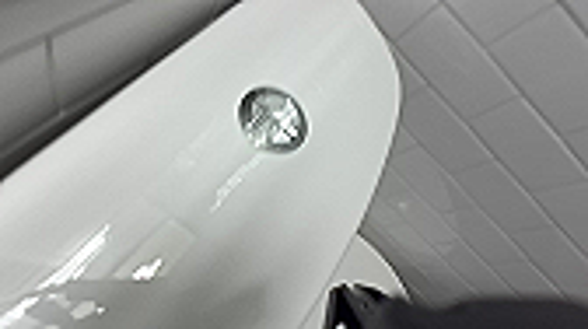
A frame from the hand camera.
shiny button pixel ... column 274, row 117
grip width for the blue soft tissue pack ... not visible
